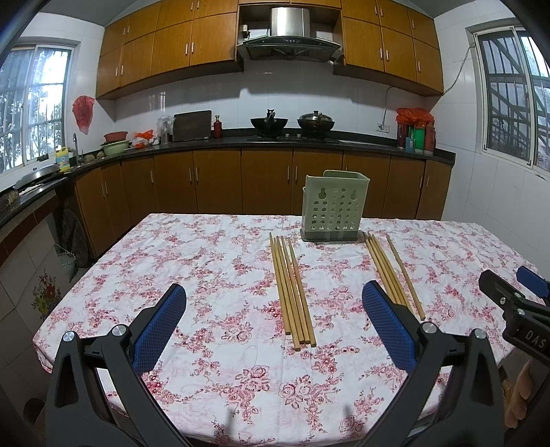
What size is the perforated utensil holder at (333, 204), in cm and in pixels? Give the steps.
Actual size ≈ 15.6 cm
Edge pixels: (333, 240), (337, 171)
Apparent size = √((337 - 333)² + (240 - 171)²) = 69 px
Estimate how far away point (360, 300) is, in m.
0.296
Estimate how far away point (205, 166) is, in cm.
154.3
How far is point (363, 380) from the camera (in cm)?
17.4
